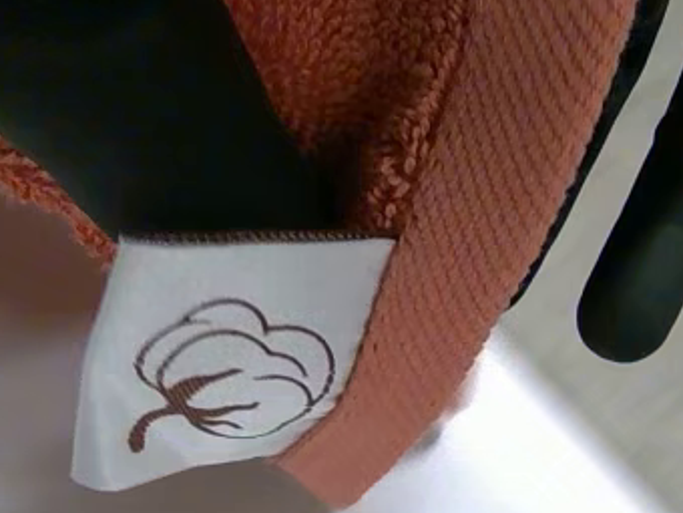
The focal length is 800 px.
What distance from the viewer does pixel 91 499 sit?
22.8 cm

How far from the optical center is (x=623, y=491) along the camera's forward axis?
21.25 inches

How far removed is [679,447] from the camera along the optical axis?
0.523 metres

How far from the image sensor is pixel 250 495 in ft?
0.894

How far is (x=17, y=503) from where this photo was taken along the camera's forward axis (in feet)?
0.695

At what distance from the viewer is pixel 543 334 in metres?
0.558

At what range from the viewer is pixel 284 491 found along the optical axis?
0.289m

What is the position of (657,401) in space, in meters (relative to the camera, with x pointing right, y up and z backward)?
(0.218, -0.099, -0.528)

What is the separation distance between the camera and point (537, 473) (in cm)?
48.0

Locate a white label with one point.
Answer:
(232, 373)
